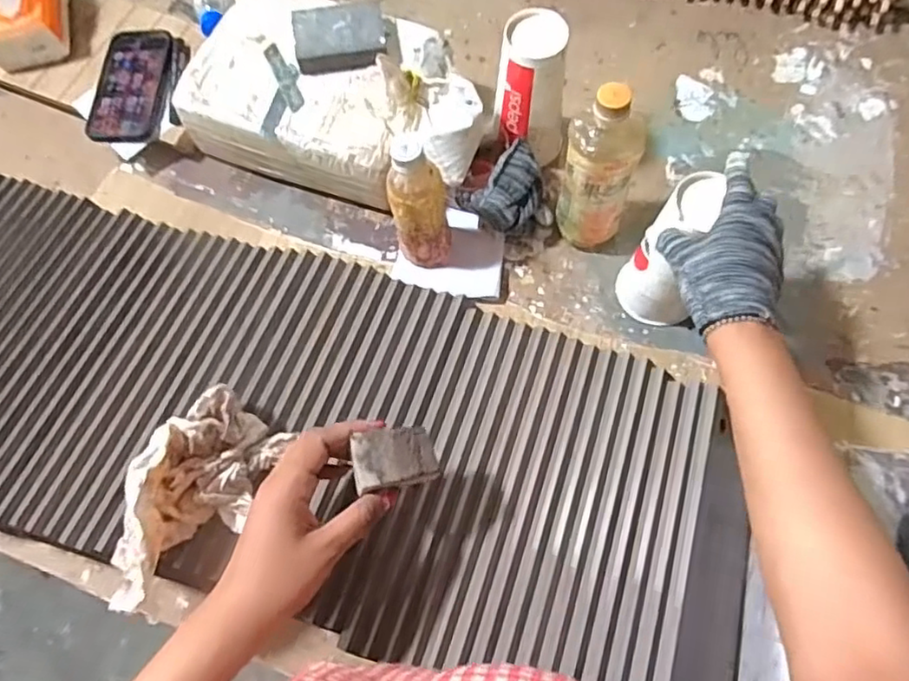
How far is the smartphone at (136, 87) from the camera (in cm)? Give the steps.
Edges: (150, 29), (119, 143)
Physical span across the line of sight ≈ 14.5 cm
Apparent span = sqrt((150 - 119)^2 + (143 - 29)^2) = 118 px
Focal length ≈ 630 px
Distance = focal length * physical span / apparent span = 630 * 14.5 / 118 = 77.4 cm
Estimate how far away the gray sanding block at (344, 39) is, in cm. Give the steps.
Edges: (294, 39), (386, 39)
Physical span across the line of sight ≈ 10.1 cm
Apparent span = 386 - 294 = 92 px
Distance = focal length * physical span / apparent span = 630 * 10.1 / 92 = 69.2 cm
